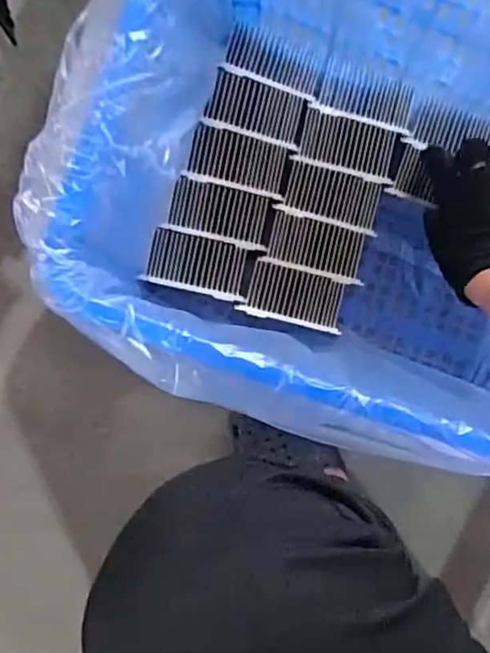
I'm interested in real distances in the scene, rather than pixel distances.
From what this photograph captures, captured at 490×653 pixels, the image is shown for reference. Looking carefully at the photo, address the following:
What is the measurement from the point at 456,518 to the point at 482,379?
17.0 cm

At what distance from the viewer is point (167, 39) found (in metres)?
0.462

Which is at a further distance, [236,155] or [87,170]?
[236,155]

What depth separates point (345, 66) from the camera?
0.623 m

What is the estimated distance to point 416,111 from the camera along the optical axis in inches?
24.50

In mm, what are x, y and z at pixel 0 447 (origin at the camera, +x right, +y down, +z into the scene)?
(-255, 130, 683)

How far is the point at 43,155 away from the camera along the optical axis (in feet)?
1.416

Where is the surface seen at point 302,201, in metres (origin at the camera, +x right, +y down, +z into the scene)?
(0.061, -0.125, 0.627)

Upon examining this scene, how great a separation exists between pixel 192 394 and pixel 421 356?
0.323 meters

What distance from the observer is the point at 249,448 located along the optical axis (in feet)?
2.180

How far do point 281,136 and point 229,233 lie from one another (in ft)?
0.365

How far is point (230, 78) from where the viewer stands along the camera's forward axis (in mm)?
625

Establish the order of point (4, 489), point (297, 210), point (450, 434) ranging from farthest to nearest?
point (4, 489)
point (297, 210)
point (450, 434)

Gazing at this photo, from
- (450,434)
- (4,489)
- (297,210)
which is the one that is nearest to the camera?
(450,434)

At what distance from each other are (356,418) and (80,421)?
0.334m

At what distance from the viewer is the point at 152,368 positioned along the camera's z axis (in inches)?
17.55

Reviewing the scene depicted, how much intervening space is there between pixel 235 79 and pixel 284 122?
61 mm

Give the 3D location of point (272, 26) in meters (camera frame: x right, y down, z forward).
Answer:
(0.032, -0.297, 0.637)

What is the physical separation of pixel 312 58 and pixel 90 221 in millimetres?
313

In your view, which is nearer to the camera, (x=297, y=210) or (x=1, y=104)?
(x=297, y=210)

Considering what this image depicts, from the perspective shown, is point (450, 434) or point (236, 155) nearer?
point (450, 434)

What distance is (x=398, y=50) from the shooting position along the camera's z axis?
598 mm

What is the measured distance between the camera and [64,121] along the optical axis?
1.429 feet
